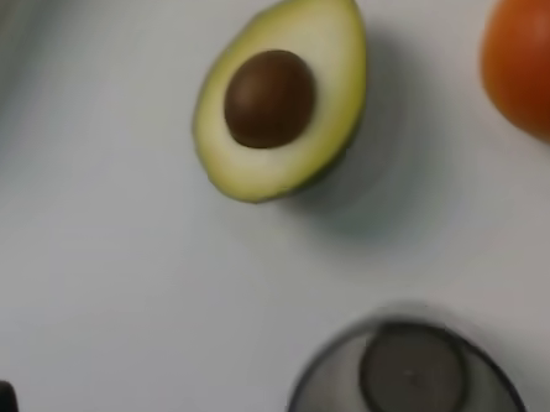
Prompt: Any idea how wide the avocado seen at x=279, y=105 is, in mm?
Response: 83 millimetres

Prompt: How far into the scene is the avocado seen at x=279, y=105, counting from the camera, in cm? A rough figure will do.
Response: 27 centimetres

